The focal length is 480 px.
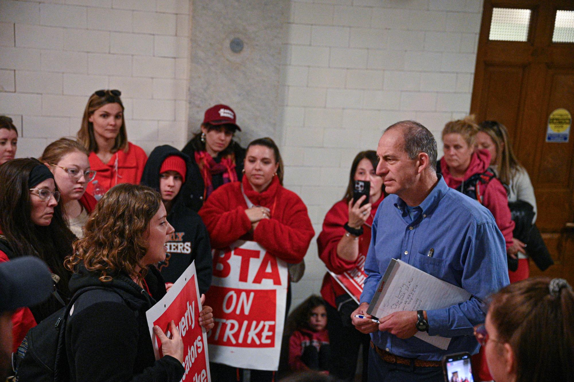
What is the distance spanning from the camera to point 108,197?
6.25 ft

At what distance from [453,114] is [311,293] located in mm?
2444

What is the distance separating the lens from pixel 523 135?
523 cm

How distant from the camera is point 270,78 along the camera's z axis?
4.64 metres

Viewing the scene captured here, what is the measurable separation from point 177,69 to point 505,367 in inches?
164

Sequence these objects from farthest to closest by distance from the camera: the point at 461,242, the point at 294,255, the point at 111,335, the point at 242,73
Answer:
1. the point at 242,73
2. the point at 294,255
3. the point at 461,242
4. the point at 111,335

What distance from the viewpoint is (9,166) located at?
2432 millimetres

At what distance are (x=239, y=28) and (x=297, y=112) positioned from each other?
1.00 meters

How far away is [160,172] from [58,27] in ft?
7.12

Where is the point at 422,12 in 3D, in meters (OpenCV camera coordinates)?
(1.40, -1.84, 4.96)

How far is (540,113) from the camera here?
205 inches

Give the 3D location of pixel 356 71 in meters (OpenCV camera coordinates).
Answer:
(0.72, -1.23, 4.96)

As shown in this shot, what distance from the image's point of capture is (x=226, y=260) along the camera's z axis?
11.2 ft

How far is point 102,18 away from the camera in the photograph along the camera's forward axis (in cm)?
453

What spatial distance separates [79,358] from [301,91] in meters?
3.75

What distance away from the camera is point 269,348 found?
3.40 meters

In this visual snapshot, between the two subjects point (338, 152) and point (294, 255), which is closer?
point (294, 255)

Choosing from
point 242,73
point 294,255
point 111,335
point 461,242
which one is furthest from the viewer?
point 242,73

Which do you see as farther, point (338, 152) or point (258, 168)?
point (338, 152)

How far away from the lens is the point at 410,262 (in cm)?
231

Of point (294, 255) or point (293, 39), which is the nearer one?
point (294, 255)

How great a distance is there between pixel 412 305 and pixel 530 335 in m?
1.00

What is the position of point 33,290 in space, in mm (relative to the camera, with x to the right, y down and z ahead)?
(-555, 216, 1055)
